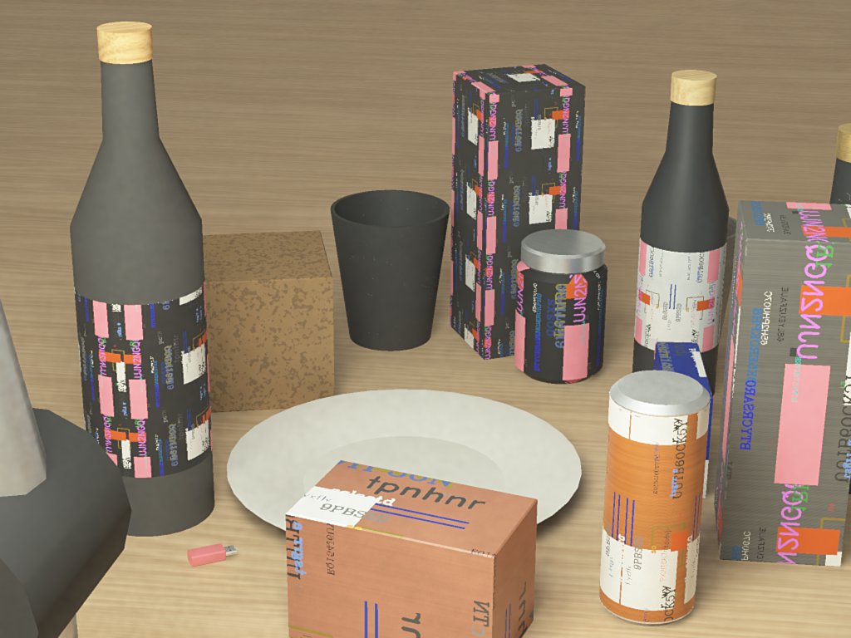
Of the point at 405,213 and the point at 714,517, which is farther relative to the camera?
the point at 405,213

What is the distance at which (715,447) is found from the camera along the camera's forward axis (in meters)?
1.136

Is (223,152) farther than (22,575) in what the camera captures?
Yes

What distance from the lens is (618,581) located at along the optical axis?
92.5cm

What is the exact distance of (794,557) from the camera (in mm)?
992

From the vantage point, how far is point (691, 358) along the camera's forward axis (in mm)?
1097

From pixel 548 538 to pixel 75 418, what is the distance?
0.356 metres

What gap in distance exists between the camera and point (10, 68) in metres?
2.099

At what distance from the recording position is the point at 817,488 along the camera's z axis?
0.974 metres

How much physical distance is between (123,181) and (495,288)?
0.377 meters

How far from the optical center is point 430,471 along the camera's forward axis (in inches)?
42.99

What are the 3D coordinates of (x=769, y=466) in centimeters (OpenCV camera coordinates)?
(19.8, 8.5, 97.2)

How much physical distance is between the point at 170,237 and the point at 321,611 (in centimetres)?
22.7

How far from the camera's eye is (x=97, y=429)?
1003 mm

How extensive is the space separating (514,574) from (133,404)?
0.253 meters

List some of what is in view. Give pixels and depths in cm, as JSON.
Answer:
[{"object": "box", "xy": [787, 386], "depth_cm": 95.2}]

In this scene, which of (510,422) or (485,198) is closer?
(510,422)

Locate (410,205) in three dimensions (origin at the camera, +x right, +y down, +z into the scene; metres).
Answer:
(-0.011, -0.088, 1.313)
